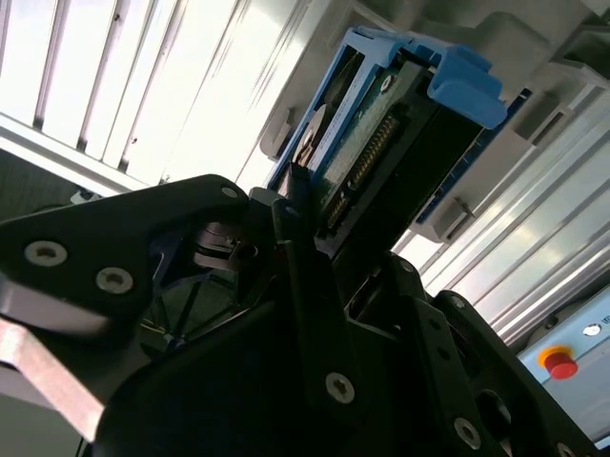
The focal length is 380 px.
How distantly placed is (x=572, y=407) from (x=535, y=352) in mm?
133

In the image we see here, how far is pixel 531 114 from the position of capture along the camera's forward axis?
0.308 m

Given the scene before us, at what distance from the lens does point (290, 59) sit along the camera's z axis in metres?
0.306

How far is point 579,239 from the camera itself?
38.3 centimetres

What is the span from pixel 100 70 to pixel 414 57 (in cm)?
30.0

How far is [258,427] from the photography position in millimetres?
61

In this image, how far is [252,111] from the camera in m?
0.330

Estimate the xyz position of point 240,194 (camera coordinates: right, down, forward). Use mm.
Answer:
(-18, -9, 111)

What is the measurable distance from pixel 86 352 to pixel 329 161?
105 millimetres

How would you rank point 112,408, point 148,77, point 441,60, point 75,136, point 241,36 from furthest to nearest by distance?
point 75,136 → point 148,77 → point 241,36 → point 441,60 → point 112,408

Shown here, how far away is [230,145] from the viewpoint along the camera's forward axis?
1.138 ft

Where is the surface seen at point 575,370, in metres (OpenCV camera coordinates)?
(0.292, 0.155, 0.401)

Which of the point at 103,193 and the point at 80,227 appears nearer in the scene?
the point at 80,227

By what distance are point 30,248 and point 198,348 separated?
0.034 meters

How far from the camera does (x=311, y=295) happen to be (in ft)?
0.270

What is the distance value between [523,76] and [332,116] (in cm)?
8.9

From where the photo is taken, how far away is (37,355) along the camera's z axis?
0.201ft

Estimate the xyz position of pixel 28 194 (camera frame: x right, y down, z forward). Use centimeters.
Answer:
(-98.9, -11.5, 134.4)

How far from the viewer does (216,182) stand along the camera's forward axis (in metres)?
0.110

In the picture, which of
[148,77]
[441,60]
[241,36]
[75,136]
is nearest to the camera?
[441,60]

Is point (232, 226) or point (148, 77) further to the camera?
point (148, 77)

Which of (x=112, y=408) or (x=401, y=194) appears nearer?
(x=112, y=408)

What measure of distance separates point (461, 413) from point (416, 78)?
0.081 m
